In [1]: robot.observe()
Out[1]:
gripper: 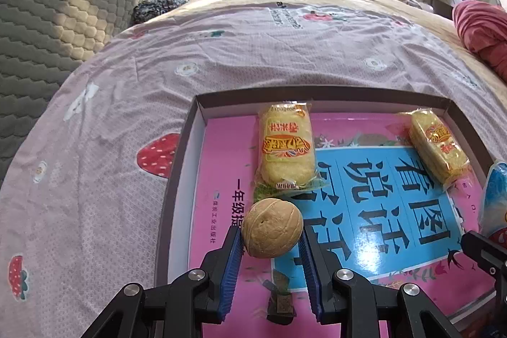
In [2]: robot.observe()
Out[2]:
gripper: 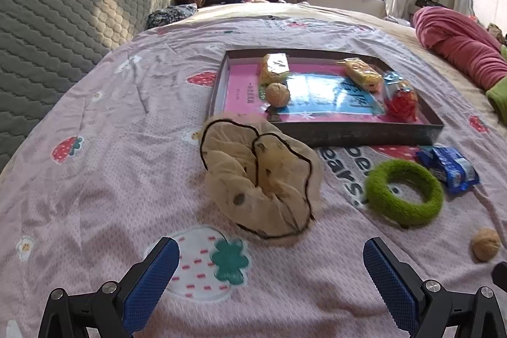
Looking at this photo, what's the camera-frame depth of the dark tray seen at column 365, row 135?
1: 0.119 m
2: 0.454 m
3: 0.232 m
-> 3: 0.232 m
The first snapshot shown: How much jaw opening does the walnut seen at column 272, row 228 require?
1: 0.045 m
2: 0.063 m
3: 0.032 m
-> 3: 0.032 m
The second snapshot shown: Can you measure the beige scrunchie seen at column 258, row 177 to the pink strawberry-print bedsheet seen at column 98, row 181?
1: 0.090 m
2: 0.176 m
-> 2: 0.176 m
